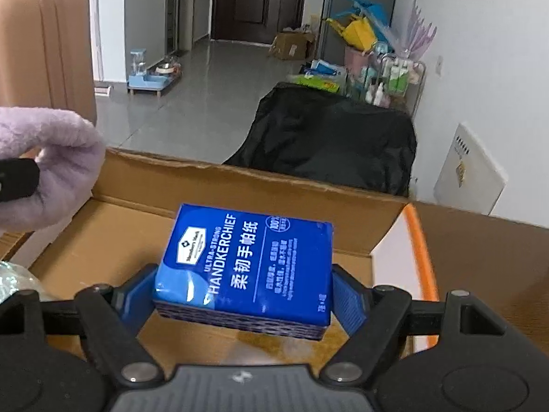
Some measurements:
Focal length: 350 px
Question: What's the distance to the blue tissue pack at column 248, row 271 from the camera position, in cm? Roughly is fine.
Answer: 13cm

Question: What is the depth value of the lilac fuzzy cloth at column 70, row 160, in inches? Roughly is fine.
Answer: 8in

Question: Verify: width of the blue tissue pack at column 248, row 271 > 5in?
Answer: no

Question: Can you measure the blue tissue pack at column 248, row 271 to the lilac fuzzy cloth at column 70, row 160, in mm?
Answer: 135mm

